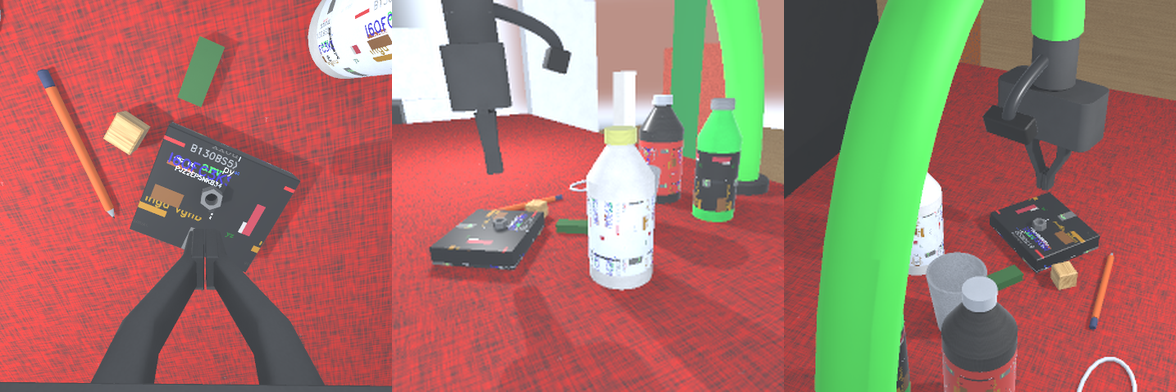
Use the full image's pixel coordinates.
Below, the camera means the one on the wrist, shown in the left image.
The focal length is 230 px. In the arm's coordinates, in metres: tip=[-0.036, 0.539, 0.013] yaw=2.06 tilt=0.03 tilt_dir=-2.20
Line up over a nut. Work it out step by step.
Nut: pixel (208, 203)
Going straight down, the gripper lands at: (205, 196)
Offset right in the picture ≈ 0.003 m
Offset up in the picture ≈ -0.007 m
Picture right, in the arm's axes = (cos(yaw), sin(yaw)) = (cos(2.06), sin(2.06)) = (-0.470, 0.883)
Picture up, in the arm's axes = (-sin(yaw), cos(yaw)) = (-0.883, -0.470)
Move = offset right × picture right + offset up × picture up = 0.003 × (-0.470, 0.883) + (-0.007) × (-0.883, -0.470) = (0.005, 0.006) m
New position = tip + move = (-0.036, 0.539) + (0.005, 0.006) = (-0.031, 0.545) m
Distance to move = √(0.005² + 0.006²) = 0.008 m
Lined up already (within 0.02 m)? 0.008 < 0.02, so yes
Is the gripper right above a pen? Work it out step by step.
Pen: pixel (75, 139)
Going straight down, the gripper lands at: (205, 196)
Offset right in the picture ≈ -0.109 m
Offset up in the picture ≈ 0.044 m
Picture right, in the arm's axes = (cos(yaw), sin(yaw)) = (cos(2.06), sin(2.06)) = (-0.470, 0.883)
Picture up, in the arm's axes = (-sin(yaw), cos(yaw)) = (-0.883, -0.470)
Move = offset right × picture right + offset up × picture up = -0.109 × (-0.470, 0.883) + 0.044 × (-0.883, -0.470) = (0.012, -0.117) m
New position = tip + move = (-0.036, 0.539) + (0.012, -0.117) = (-0.024, 0.422) m
Distance to move = √(0.012² + (-0.117)²) = 0.118 m
Lined up (within 0.02 m)? 0.118 ≥ 0.02, so no
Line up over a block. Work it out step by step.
Block: pixel (201, 71)
Going straight down, the gripper lands at: (205, 196)
Offset right in the picture ≈ -0.003 m
Offset up in the picture ≈ 0.093 m
Picture right, in the arm's axes = (cos(yaw), sin(yaw)) = (cos(2.06), sin(2.06)) = (-0.470, 0.883)
Picture up, in the arm's axes = (-sin(yaw), cos(yaw)) = (-0.883, -0.470)
Move = offset right × picture right + offset up × picture up = -0.003 × (-0.470, 0.883) + 0.093 × (-0.883, -0.470) = (-0.081, -0.046) m
New position = tip + move = (-0.036, 0.539) + (-0.081, -0.046) = (-0.117, 0.493) m
Distance to move = √((-0.081)² + (-0.046)²) = 0.093 m
Lined up already (within 0.02 m)? 0.093 ≥ 0.02, so no
